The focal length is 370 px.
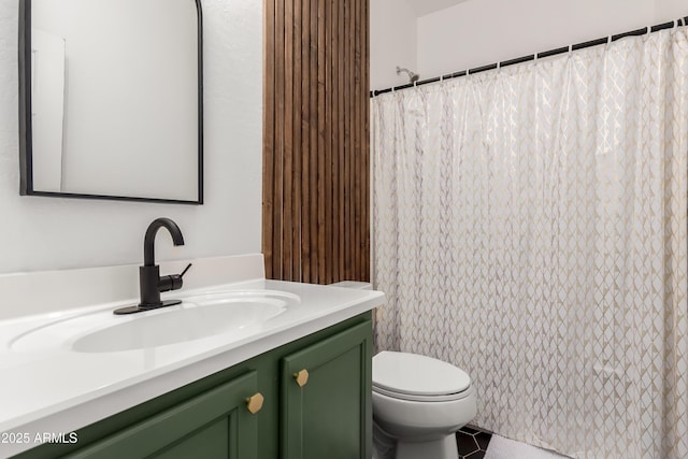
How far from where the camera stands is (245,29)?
1.37m

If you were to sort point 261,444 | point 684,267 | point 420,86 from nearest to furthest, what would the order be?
point 261,444, point 684,267, point 420,86

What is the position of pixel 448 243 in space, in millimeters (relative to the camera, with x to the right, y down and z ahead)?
(589, 79, 2100)

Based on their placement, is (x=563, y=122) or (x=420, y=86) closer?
(x=563, y=122)

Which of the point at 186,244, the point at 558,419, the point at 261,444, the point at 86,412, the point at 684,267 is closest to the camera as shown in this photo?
the point at 86,412

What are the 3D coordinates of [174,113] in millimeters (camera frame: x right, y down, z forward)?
(-523, -359, 1155)

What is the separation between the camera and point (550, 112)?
1.84 meters

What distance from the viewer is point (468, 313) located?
2049 mm

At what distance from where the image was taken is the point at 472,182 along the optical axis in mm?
2035

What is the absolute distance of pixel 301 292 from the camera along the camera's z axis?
3.80ft

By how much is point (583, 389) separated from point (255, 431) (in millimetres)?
1724

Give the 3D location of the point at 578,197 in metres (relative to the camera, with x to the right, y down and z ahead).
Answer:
(1.12, -0.15, 1.78)

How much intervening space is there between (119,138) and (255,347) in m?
0.73

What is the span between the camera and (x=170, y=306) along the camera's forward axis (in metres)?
0.98

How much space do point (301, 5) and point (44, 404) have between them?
1.67 metres

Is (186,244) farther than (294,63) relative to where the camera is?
No

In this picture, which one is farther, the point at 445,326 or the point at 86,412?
the point at 445,326

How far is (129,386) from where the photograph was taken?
0.50m

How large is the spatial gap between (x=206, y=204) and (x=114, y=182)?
0.29 m

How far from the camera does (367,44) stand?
2086mm

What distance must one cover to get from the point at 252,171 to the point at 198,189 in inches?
9.8

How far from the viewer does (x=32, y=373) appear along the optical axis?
520mm

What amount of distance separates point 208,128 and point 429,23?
2221 millimetres
